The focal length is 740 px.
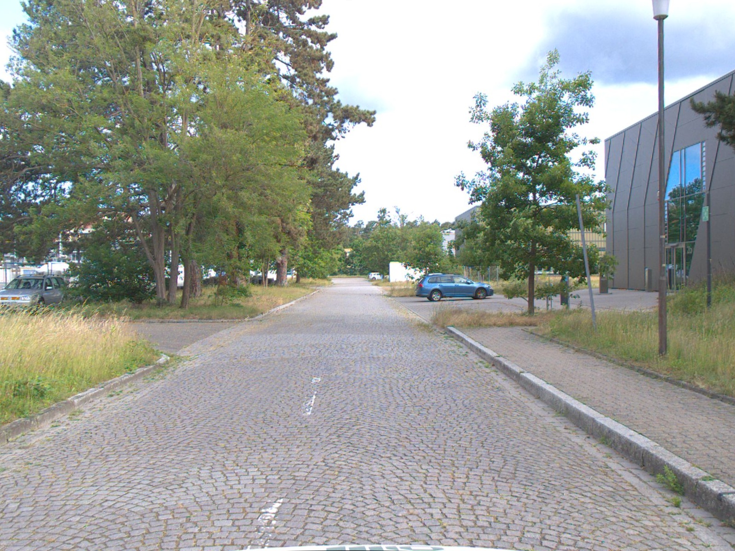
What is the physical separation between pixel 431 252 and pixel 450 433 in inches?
1832

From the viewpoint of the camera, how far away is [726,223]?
35.5 meters

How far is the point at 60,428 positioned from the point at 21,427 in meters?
0.46

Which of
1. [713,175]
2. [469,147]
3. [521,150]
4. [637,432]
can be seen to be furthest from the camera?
[713,175]

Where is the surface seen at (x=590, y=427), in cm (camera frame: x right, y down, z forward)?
(237, 155, 798)

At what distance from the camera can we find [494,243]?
23.5 meters

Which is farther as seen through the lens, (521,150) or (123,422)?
(521,150)

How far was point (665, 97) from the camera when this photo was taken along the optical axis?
36.3ft

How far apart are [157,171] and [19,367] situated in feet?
56.7

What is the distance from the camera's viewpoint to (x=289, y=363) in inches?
506

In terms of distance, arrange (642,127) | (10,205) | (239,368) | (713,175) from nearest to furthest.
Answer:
(239,368), (10,205), (713,175), (642,127)

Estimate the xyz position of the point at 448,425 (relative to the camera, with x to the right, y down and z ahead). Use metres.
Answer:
(0.82, 1.47, 7.62)

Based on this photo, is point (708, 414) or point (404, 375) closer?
point (708, 414)

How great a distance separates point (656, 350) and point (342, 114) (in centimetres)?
2879

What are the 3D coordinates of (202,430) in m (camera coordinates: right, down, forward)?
(-1.64, 1.46, 7.32)

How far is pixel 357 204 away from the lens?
217ft

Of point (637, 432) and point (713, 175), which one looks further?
point (713, 175)

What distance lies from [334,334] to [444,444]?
12.2 metres

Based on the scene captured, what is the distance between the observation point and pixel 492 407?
8.83m

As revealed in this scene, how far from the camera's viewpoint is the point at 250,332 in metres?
20.6

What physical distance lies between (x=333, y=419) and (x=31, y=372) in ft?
13.9

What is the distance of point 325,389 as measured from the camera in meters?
9.86

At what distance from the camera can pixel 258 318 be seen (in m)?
26.7
